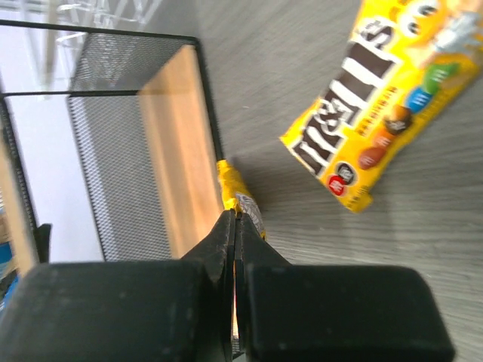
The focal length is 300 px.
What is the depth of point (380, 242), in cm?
16.5
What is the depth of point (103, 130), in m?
0.630
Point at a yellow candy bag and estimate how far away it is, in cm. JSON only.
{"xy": [413, 56], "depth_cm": 11.2}
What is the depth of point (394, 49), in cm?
11.6
